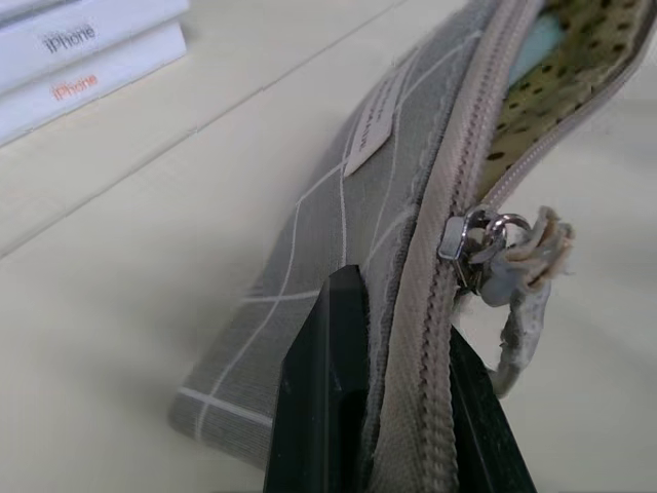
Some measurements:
depth at the grid pouch near column 340, row 236 - 120mm
the surface at column 578, row 93 depth estimate - 105mm
point-to-point distance the grid pouch near column 340, row 236–the surface at column 366, row 303 - 48mm
distance from the surface at column 578, row 93 to the surface at column 307, row 203 - 103mm
camera depth of the surface at column 307, row 203 - 174mm
closer to viewer the surface at column 308, row 328 vs the surface at column 223, row 415 - the surface at column 308, row 328
